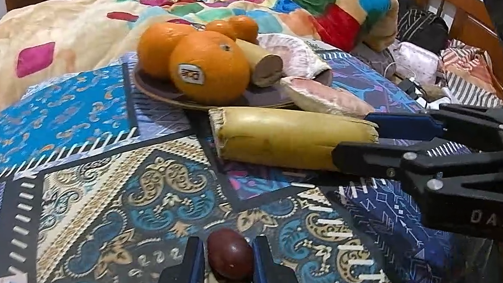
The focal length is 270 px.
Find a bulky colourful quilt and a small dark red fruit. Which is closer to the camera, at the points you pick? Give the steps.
Bulky colourful quilt: pixel (37, 43), depth ≈ 41.1 cm
Small dark red fruit: pixel (229, 251), depth ≈ 11.2 cm
Comparison: 11.2 < 41.1
Closer: small dark red fruit
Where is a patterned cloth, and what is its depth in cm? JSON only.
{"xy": [32, 239], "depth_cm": 12.6}
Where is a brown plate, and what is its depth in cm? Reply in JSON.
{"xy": [176, 98], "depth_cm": 19.7}
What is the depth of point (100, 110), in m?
0.217
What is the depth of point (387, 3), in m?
0.507
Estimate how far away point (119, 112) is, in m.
0.214
